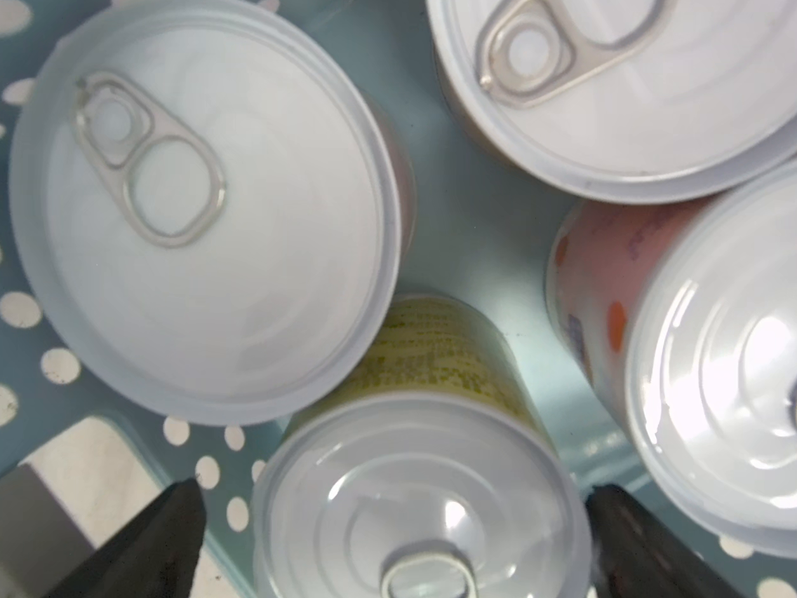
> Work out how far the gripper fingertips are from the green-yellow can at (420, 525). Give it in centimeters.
0.6
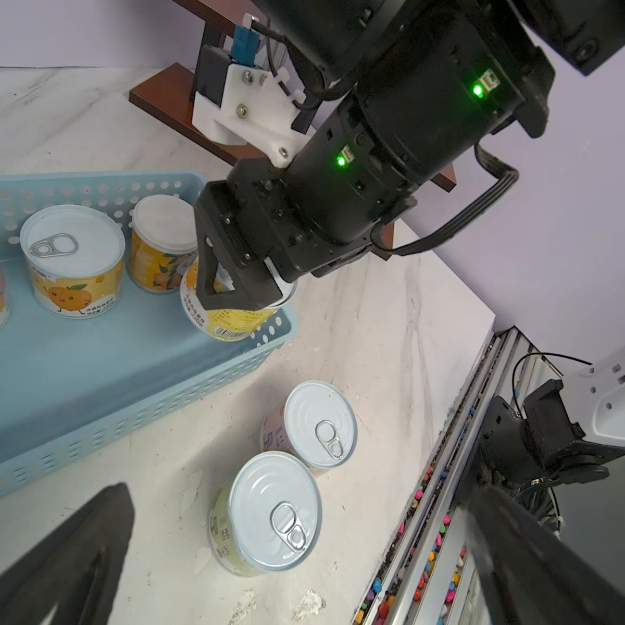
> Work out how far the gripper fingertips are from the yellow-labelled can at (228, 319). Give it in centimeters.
18.3
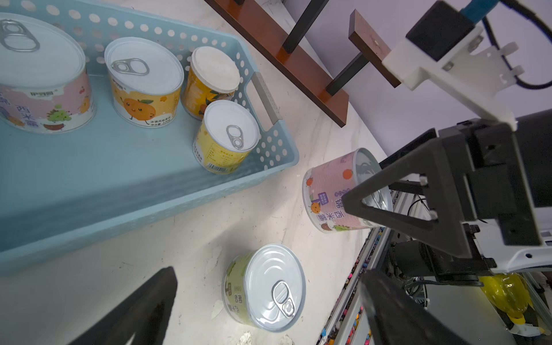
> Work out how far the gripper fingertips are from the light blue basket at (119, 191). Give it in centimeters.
20.1
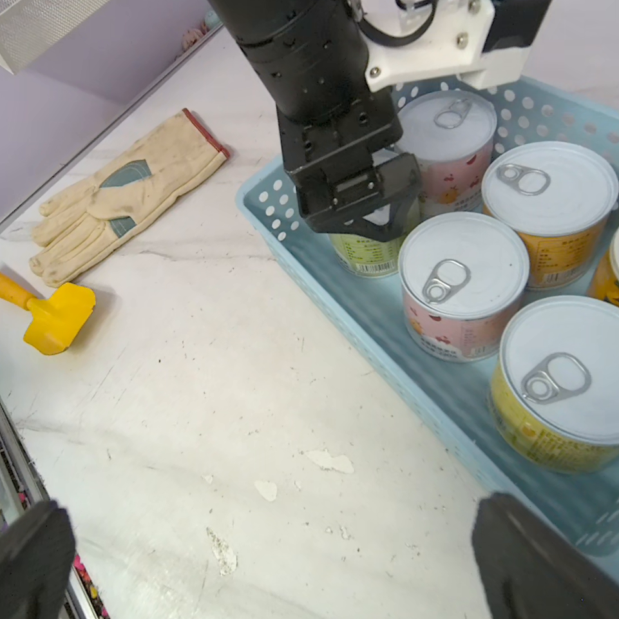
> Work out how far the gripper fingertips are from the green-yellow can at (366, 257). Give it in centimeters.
25.9
